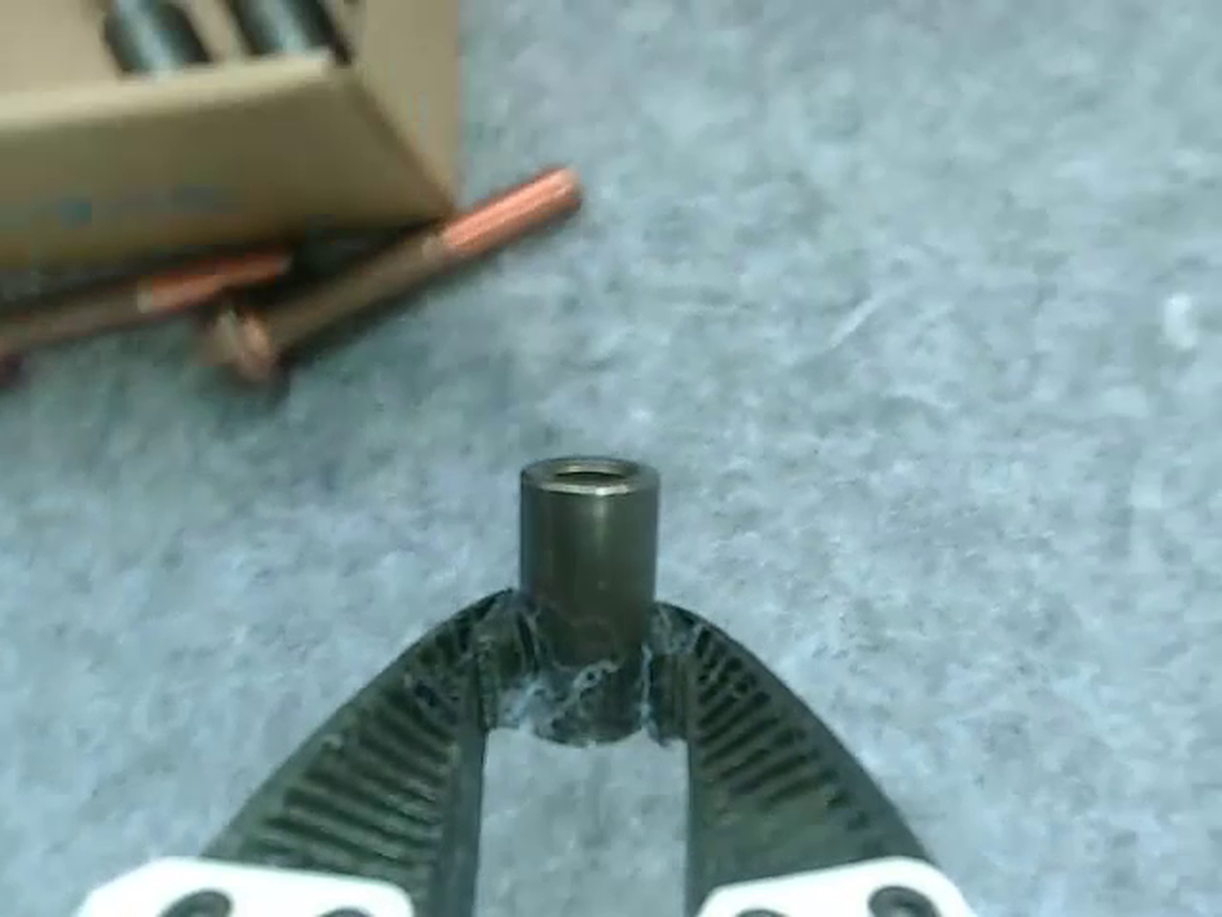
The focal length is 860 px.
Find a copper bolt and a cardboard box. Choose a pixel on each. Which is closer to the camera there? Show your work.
Copper bolt: at (249, 342), depth ≈ 15.9 cm
Cardboard box: at (239, 148), depth ≈ 13.4 cm
Comparison: 13.4 < 15.9
Closer to the camera: cardboard box
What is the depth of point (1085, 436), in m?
0.148
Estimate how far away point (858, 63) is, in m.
0.161
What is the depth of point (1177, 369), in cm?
14.7
